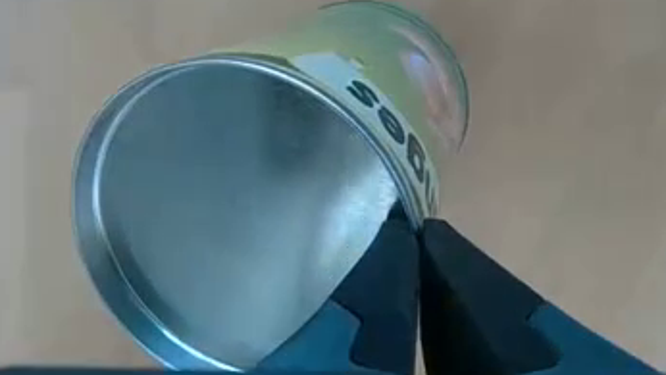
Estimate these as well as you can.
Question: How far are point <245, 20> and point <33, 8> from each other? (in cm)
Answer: 7.9

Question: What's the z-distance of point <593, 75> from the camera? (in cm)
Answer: 21.2

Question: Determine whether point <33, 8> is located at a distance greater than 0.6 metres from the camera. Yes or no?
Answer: No

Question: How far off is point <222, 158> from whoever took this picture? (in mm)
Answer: 135

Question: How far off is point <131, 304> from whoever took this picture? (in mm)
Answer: 137

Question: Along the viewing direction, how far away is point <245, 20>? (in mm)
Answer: 219

